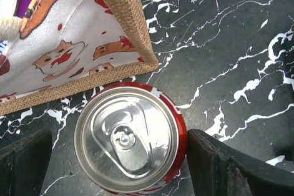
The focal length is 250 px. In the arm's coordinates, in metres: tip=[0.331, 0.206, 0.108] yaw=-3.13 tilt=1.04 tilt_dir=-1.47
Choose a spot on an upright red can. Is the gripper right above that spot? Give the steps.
Upright red can: at (130, 140)
Going straight down, the gripper lands at: (118, 133)
Error right in the picture: about 0.010 m
Error up in the picture: about -0.005 m
Picture right, in the arm's axes = (cos(yaw), sin(yaw)) = (cos(-3.13), sin(-3.13)) = (-1.000, -0.012)
Picture up, in the arm's axes = (-sin(yaw), cos(yaw)) = (0.012, -1.000)
Move = error right * picture right + error up * picture up = 0.010 * (-1.000, -0.012) + (-0.005) * (0.012, -1.000) = (-0.010, 0.005) m
New position = tip + move = (0.331, 0.206) + (-0.010, 0.005) = (0.321, 0.211) m
Distance to move = sqrt((-0.010)^2 + 0.005^2) = 0.011 m
Lined up (within 0.02 m)? 0.011 < 0.02, so yes
